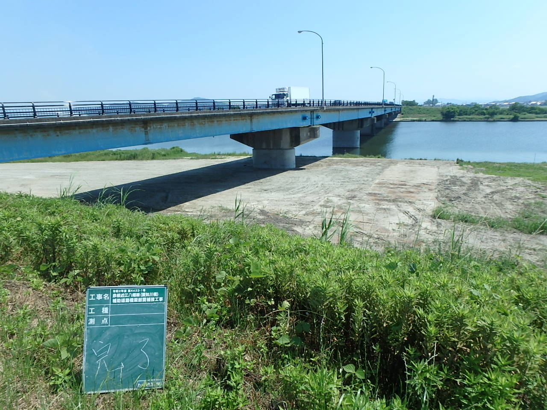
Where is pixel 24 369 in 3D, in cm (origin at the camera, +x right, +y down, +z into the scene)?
(-236, 156, 345)

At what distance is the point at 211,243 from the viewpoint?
6254 millimetres

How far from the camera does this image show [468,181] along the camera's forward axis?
915 inches

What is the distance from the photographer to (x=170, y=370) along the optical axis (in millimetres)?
3680

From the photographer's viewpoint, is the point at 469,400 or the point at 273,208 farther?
the point at 273,208

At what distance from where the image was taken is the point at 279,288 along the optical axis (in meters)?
4.48

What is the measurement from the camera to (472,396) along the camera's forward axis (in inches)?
108

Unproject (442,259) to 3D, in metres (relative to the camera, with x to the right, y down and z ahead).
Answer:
(2.70, 0.88, 5.81)

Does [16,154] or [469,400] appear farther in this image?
[16,154]

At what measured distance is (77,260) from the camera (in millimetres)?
5246

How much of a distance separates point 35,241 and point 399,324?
545 centimetres

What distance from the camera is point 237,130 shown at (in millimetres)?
23219

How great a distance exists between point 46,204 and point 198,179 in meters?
16.2

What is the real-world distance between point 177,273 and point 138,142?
13.0 meters

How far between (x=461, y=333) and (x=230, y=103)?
73.0 ft

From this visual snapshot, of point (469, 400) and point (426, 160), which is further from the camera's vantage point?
point (426, 160)

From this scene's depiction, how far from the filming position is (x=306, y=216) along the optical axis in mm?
15227

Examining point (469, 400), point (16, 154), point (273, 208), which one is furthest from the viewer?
point (273, 208)

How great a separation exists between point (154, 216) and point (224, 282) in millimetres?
3992

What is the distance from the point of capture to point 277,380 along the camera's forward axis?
357cm

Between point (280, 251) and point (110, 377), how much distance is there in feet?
8.96

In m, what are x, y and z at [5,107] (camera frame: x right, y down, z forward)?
(-9.03, -3.29, 12.26)

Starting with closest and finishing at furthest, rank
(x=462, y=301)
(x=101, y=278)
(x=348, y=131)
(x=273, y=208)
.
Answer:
(x=462, y=301), (x=101, y=278), (x=273, y=208), (x=348, y=131)
